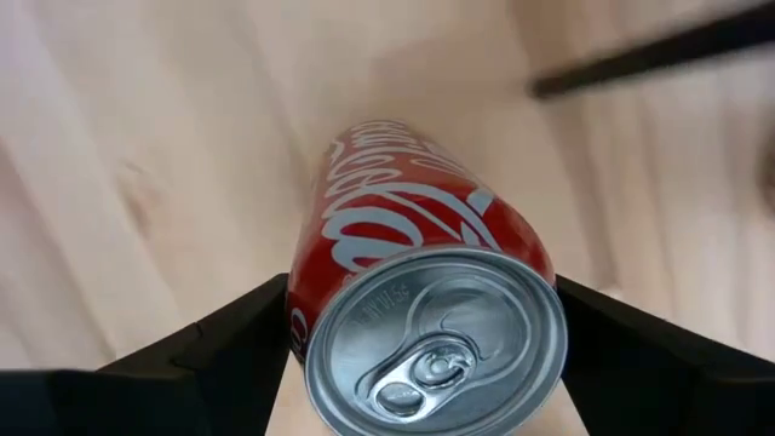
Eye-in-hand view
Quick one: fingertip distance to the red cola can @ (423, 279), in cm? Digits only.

3.9

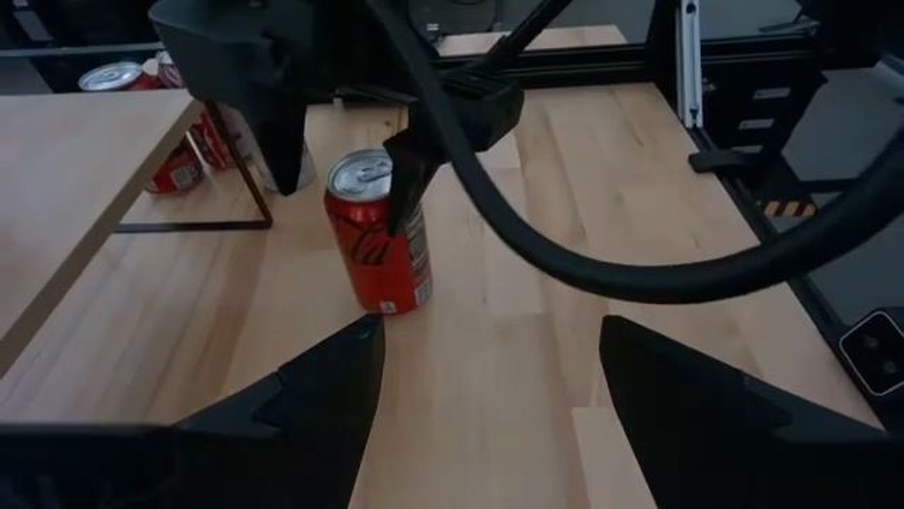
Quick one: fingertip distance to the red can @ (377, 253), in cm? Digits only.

21.0

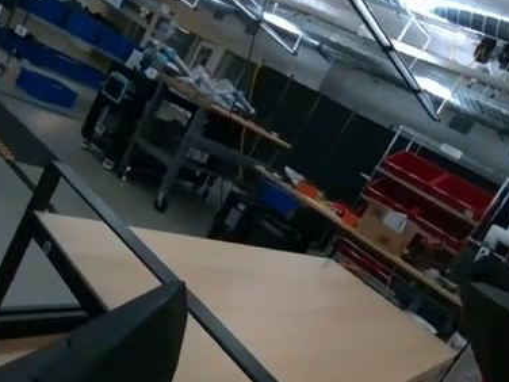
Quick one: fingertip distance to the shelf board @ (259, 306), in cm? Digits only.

21.2

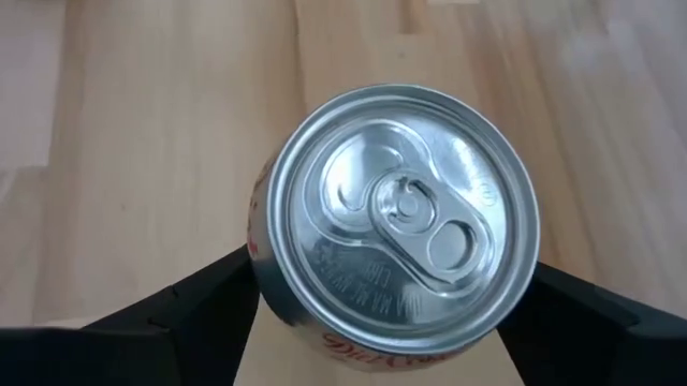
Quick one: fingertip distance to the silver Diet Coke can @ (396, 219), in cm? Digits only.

4.1

